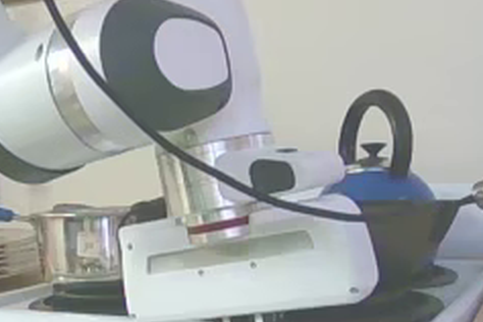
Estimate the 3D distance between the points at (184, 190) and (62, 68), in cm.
12.5
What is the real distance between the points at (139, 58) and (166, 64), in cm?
1.8
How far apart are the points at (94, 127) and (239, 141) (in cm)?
11.0
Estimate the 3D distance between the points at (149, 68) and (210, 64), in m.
0.052
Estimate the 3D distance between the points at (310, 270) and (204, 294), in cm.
8.9
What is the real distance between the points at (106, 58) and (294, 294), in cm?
20.6
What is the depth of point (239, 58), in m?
0.554
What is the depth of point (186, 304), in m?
0.607
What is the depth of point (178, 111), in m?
0.485
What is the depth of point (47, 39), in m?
0.502
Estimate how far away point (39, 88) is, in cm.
49.9
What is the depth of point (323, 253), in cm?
53.8
